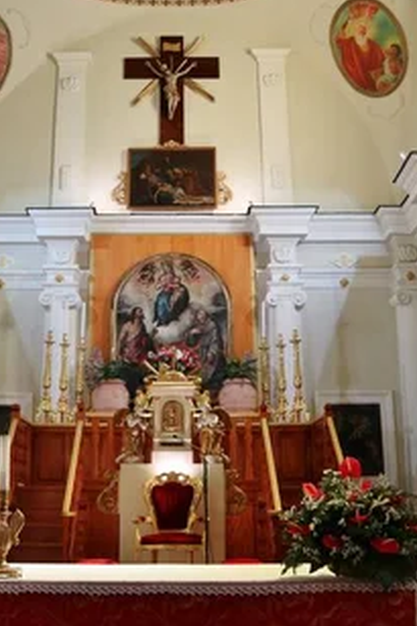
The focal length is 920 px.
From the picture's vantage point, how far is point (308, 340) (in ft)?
49.0

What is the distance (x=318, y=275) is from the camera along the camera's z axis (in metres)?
15.1

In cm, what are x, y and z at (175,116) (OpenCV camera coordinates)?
(-56, -340, 1576)

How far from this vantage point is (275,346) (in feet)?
48.1

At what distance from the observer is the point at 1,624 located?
4.72 metres

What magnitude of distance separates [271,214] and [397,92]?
2.97m

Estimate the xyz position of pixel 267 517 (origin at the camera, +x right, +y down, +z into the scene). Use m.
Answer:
(0.71, 2.46, 11.62)

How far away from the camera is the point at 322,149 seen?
1571 cm

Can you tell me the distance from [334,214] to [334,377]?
261cm

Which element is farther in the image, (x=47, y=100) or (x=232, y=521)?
(x=47, y=100)

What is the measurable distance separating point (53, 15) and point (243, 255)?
5217mm

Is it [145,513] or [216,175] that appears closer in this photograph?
[145,513]

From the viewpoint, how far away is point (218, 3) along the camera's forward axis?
1565cm

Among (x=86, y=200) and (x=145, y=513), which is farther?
(x=86, y=200)

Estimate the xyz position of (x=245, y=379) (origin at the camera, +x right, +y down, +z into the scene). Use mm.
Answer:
(544, 976, 14144)

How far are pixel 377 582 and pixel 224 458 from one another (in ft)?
23.2

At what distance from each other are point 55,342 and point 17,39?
5.24 metres

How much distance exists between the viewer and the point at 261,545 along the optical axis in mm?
11579

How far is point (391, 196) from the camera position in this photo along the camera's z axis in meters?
15.5

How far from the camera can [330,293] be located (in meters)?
15.1

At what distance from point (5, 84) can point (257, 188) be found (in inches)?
185
